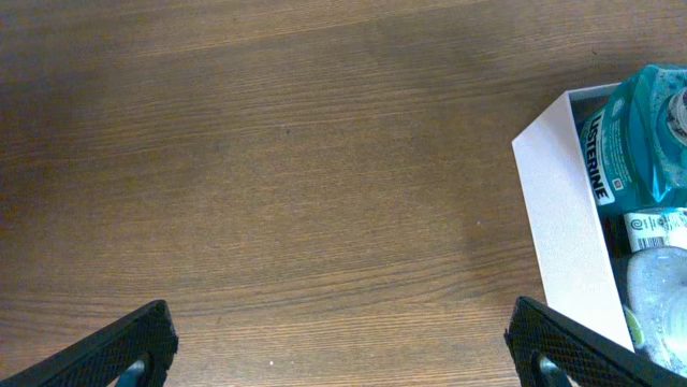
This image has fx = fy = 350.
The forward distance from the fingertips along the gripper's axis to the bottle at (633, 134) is 10.5 centimeters.
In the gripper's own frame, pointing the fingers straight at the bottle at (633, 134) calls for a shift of 15.2 centimeters right and 2.1 centimeters up.
